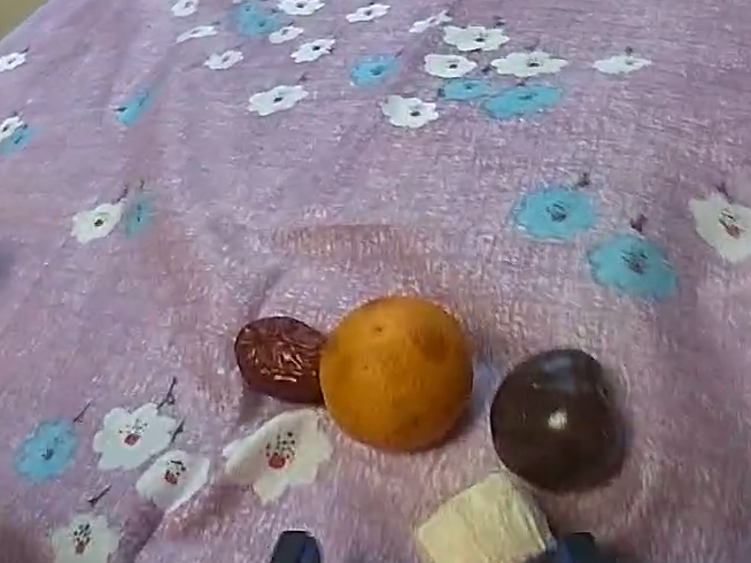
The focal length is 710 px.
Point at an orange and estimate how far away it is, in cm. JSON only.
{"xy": [392, 361], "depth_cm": 13.6}
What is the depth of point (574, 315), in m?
0.160
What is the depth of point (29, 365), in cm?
20.0
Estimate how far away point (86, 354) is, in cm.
19.6
